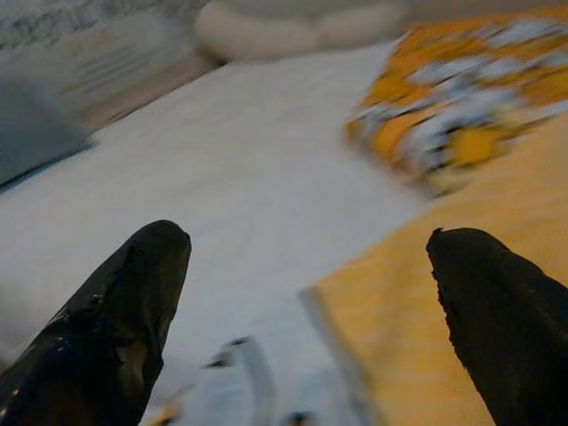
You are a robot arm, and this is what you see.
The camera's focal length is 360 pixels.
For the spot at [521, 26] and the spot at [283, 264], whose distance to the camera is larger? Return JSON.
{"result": "spot at [521, 26]"}
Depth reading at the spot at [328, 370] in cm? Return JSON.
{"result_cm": 26.2}
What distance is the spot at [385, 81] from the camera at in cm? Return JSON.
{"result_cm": 77.9}
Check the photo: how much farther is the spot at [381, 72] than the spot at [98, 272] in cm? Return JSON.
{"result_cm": 76.9}
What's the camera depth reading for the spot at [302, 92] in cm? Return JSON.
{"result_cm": 87.3}
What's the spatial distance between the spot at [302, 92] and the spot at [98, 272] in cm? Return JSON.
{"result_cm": 85.9}
